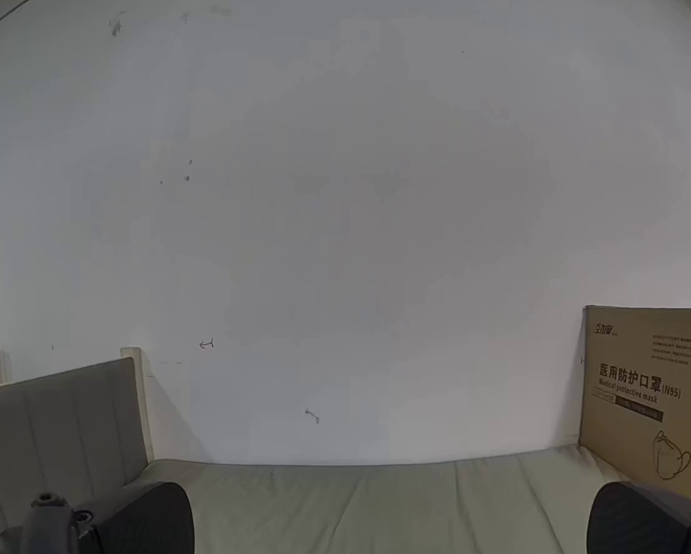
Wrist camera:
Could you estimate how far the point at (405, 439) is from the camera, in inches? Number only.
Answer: 39.8
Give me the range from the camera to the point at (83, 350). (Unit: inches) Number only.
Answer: 42.7
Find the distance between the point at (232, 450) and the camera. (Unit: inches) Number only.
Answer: 40.6
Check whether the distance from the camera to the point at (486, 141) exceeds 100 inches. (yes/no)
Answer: No
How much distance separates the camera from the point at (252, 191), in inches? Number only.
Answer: 43.4
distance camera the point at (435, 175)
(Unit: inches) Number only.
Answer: 42.7
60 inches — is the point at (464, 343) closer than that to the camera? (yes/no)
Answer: Yes
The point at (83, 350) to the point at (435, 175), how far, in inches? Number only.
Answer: 54.7
